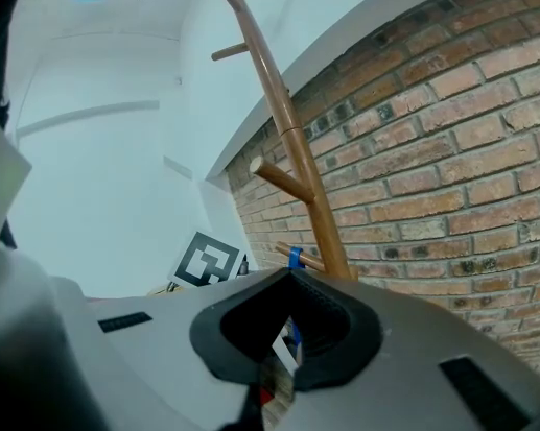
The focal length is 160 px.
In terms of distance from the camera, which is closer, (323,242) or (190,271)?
(190,271)

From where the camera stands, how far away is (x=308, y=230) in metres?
0.58

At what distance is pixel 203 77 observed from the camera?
63.2cm

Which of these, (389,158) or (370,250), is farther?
(370,250)

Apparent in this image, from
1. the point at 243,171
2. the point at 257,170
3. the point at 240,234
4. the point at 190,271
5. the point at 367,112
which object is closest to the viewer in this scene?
the point at 257,170

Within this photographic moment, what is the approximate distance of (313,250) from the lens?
59.7 cm

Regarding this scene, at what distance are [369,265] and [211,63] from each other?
1052 mm

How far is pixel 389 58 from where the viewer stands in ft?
0.61

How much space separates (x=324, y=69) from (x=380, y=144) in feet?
0.90

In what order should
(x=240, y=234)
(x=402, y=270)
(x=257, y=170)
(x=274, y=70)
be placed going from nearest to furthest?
(x=257, y=170) < (x=274, y=70) < (x=402, y=270) < (x=240, y=234)

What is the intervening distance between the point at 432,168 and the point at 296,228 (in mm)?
502

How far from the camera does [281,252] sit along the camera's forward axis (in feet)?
0.84

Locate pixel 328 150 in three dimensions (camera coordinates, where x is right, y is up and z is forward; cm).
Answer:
(16.8, 18.7, 41.0)

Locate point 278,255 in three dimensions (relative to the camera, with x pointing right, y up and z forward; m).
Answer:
(0.041, -0.207, 0.818)

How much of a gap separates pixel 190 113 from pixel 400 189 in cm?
123.3

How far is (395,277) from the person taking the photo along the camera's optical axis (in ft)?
1.18

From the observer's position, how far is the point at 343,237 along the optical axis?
46.8 centimetres

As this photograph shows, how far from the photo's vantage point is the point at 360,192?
0.37 metres

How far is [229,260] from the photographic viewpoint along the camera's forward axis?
0.16 meters

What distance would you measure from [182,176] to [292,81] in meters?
0.98

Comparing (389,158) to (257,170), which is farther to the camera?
(389,158)

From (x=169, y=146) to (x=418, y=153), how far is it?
1289mm

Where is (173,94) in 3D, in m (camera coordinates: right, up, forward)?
(-0.820, 0.940, 0.978)
